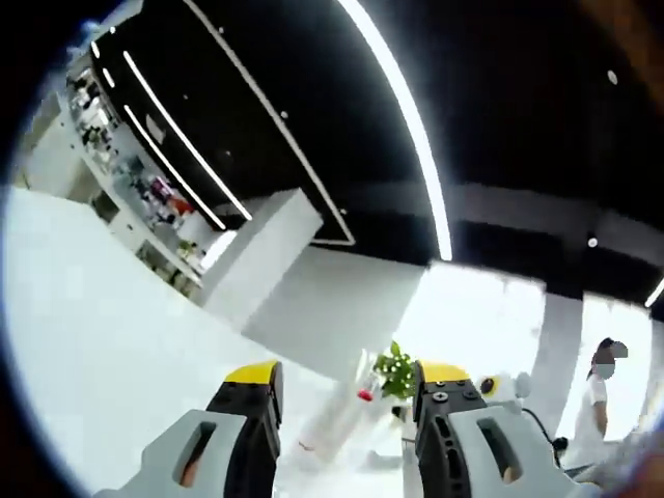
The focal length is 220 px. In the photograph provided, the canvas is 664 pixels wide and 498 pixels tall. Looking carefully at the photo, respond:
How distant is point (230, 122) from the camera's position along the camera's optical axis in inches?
98.14

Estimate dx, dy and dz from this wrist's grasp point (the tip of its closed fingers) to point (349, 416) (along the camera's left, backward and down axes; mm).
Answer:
(-12, -147, 180)

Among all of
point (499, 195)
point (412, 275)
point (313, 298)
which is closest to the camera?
point (499, 195)

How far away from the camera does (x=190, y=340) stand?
0.372 m

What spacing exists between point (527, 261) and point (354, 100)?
276.6 centimetres

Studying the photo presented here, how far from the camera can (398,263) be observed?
3174 millimetres

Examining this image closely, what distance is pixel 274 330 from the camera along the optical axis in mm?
3297

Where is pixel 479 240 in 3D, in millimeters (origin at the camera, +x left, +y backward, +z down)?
(-1677, -2318, -274)

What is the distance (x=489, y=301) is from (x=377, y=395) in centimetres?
214.7

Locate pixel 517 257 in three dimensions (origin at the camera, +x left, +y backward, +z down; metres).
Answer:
(-2.203, -2.146, -0.060)

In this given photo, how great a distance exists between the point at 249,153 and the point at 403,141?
2349 mm

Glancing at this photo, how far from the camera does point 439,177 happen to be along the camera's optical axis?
1718 mm

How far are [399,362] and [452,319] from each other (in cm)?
174.3

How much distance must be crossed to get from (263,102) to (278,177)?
1311 millimetres

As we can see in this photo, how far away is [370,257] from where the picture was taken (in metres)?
3.479

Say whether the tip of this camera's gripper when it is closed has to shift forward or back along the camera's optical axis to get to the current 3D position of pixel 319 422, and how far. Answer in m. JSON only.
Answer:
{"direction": "forward", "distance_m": 0.086}

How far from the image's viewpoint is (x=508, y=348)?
69.81 inches

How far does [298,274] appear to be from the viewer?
3.949 metres

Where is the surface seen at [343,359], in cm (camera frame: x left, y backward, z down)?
(-1.3, -253.6, 119.4)

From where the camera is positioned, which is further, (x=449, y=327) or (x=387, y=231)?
(x=387, y=231)

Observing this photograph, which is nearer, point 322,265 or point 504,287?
point 504,287

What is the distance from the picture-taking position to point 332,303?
3.192 metres

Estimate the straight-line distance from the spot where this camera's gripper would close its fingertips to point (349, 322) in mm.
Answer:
2847

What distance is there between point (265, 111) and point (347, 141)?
3.811ft

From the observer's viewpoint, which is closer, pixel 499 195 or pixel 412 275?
pixel 499 195

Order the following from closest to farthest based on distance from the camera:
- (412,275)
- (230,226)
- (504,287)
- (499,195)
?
(499,195) → (504,287) → (412,275) → (230,226)

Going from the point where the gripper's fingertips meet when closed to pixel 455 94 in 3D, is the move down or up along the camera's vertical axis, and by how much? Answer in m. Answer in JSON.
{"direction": "up", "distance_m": 1.402}
